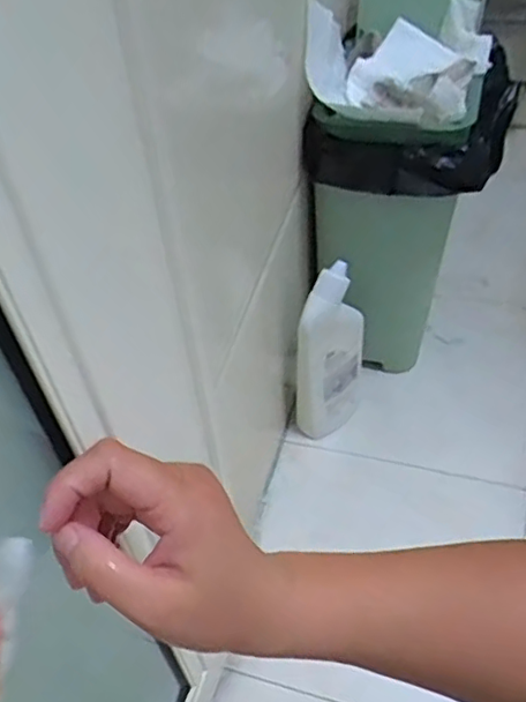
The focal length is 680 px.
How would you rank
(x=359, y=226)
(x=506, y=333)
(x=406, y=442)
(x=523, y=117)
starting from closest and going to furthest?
(x=359, y=226) < (x=406, y=442) < (x=506, y=333) < (x=523, y=117)

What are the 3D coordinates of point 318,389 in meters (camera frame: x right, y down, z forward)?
(0.065, 0.048, 0.818)

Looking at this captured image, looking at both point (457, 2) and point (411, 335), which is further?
point (411, 335)

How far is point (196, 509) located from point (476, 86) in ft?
2.002

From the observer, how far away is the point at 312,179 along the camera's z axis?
72.3 centimetres

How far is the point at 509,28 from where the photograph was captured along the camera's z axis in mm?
1190

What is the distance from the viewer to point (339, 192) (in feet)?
2.354

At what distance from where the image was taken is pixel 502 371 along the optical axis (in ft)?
3.122

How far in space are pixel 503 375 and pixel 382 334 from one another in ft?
0.593

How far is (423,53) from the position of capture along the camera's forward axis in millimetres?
732

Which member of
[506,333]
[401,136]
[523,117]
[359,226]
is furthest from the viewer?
[523,117]

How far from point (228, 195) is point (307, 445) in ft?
1.042

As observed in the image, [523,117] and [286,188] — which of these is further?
[523,117]

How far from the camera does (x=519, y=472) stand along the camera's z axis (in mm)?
831

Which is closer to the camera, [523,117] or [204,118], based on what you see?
[204,118]

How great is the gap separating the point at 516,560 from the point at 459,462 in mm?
536

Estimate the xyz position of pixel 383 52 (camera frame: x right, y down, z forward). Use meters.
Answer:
(0.119, -0.295, 0.763)

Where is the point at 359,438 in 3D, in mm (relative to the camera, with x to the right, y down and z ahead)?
(119, 111, 861)

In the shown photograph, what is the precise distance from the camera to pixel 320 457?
86.0 centimetres

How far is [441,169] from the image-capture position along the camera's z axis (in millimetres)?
689

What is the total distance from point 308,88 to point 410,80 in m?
0.128

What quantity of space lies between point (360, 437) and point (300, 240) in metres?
0.255

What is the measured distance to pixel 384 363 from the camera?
94.1cm
